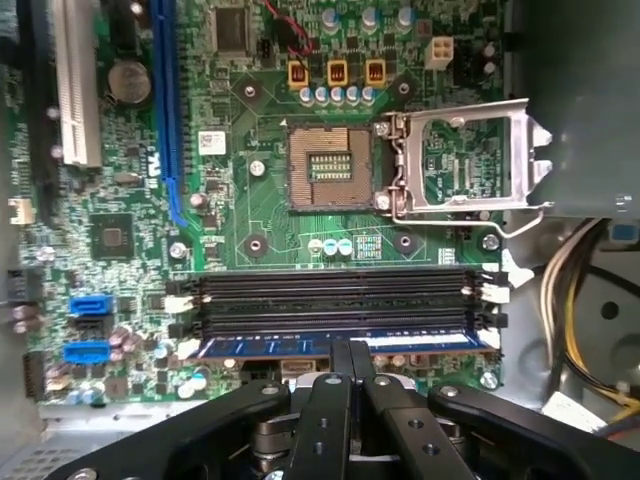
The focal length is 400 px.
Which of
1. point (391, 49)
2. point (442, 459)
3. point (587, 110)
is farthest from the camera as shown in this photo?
point (391, 49)

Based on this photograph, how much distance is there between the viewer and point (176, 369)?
203mm

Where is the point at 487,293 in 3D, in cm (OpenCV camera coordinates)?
(8.0, 2.3, 18.9)

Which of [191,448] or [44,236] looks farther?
[44,236]

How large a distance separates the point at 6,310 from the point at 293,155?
15.7cm

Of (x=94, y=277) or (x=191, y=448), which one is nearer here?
(x=191, y=448)

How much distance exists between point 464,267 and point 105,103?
0.19 metres

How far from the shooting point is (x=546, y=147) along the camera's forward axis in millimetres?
172

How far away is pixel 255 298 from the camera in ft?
0.64

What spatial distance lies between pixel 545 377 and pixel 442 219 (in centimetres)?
10.8

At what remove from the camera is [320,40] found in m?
0.19

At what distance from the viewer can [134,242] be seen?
0.20 metres

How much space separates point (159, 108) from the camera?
0.605 feet

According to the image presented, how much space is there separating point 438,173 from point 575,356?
12.0 centimetres

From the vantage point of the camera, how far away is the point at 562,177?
16.2cm

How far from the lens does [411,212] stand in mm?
190

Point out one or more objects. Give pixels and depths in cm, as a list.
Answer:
- ram (271, 346): 18.5 cm
- CPU socket (325, 165): 19.4 cm

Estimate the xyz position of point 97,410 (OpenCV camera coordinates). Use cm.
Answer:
(-12.2, 9.1, 21.4)
